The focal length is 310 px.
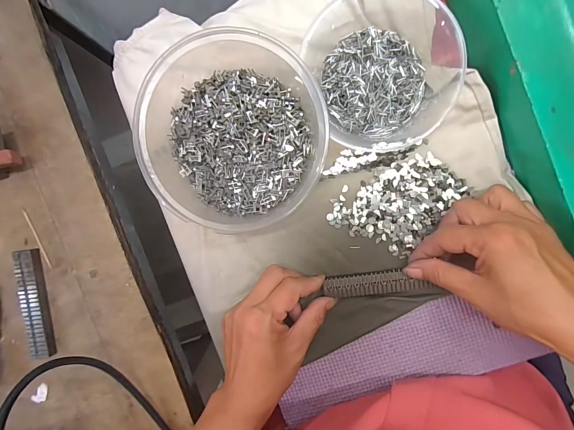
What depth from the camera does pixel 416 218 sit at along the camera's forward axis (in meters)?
0.277

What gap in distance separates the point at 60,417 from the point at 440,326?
1.204 feet

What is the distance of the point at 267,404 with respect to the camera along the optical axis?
241mm

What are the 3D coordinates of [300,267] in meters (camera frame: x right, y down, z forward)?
(0.012, 0.049, 0.293)

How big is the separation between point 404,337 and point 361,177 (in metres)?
0.154

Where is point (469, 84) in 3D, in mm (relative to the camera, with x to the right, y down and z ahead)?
(149, -107, 255)

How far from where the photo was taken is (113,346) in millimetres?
286

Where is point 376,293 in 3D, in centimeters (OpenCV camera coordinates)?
(8.0, 7.0, 27.9)

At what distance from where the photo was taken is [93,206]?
28.1 cm

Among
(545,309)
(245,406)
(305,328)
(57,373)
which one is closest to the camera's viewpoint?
(545,309)

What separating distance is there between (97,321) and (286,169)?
22.2 centimetres

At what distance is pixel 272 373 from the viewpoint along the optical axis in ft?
0.777

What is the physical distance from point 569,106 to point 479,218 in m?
0.098

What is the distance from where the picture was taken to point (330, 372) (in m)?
0.299

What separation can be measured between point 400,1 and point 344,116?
0.335 ft

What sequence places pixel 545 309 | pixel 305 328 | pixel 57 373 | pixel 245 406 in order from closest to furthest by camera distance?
pixel 545 309, pixel 245 406, pixel 305 328, pixel 57 373

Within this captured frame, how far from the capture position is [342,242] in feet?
0.944

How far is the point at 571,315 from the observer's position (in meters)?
0.186

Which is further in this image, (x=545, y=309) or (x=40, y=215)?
(x=40, y=215)

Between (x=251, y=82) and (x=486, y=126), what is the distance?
0.659 ft

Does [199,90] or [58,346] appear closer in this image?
[199,90]

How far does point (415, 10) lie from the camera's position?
0.260m
